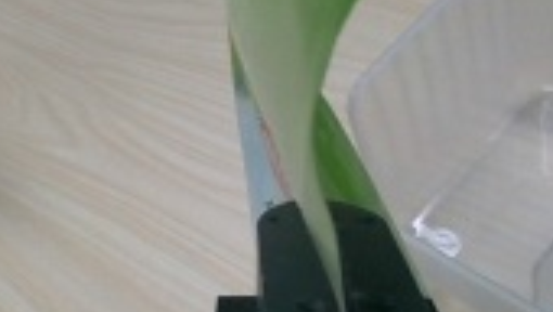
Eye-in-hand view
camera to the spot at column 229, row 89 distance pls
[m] 0.440 meters
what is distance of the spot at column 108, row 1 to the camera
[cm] 53.9 centimeters
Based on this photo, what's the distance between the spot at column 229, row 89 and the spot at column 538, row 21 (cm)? 18.5 centimeters
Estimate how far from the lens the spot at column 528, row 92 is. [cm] 35.9 centimeters
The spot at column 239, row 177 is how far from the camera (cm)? 39.1 centimeters
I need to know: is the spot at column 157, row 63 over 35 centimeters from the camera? Yes
